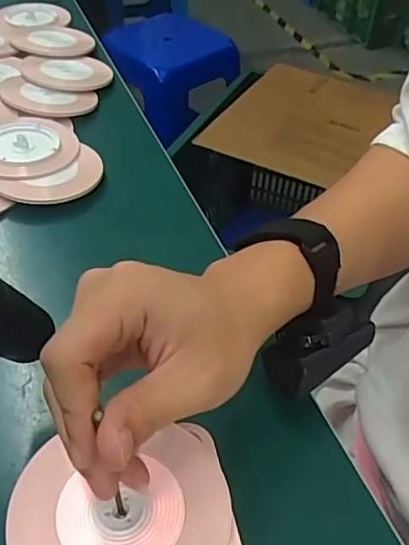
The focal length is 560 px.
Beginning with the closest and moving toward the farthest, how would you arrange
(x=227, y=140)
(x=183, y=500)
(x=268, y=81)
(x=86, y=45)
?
1. (x=183, y=500)
2. (x=86, y=45)
3. (x=227, y=140)
4. (x=268, y=81)

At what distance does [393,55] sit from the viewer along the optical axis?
213.9 cm

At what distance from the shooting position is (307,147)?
1.109 metres

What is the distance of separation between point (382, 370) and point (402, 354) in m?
0.019

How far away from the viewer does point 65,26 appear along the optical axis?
723 millimetres

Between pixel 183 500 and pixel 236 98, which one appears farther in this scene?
pixel 236 98

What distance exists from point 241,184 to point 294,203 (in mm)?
161

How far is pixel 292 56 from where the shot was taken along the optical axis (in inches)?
84.89

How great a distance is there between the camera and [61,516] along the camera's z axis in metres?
0.255

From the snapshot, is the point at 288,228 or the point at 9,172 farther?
the point at 9,172

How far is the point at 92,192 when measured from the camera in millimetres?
498

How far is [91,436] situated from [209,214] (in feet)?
4.151

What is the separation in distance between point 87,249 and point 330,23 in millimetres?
2119

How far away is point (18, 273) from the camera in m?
0.434

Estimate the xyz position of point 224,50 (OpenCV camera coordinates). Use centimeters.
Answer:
(4.5, -51.4, 134.3)

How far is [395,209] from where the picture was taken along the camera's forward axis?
368 mm

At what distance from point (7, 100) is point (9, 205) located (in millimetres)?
153

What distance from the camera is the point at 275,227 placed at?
1.056 feet

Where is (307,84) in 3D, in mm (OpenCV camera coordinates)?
(225, -412, 1270)

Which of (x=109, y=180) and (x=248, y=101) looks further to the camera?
(x=248, y=101)

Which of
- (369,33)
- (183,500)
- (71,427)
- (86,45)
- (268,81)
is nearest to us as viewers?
(71,427)

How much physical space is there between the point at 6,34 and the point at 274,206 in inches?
37.30

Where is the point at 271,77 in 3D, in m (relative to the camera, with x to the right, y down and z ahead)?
(0.146, -0.427, 1.269)
